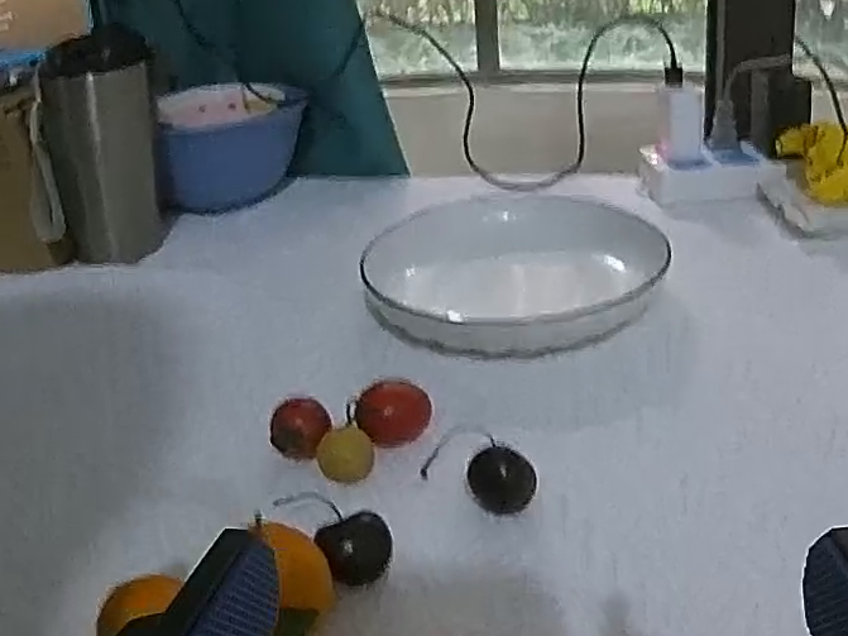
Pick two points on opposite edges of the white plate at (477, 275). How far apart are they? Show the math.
Real size ≈ 17.4 cm
Edge pixels: (362, 275), (664, 275)
Size in the image = 664 - 362 = 302 px
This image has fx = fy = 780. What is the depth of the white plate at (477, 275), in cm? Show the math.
Distance = focal length × real size / size in the image = 780 × 17.4 / 302 = 44.9 cm
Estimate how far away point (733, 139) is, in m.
0.619
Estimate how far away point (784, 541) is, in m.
0.276
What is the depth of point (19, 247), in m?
0.491
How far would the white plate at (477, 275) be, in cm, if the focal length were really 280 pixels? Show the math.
Distance = focal length × real size / size in the image = 280 × 17.4 / 302 = 16.1 cm
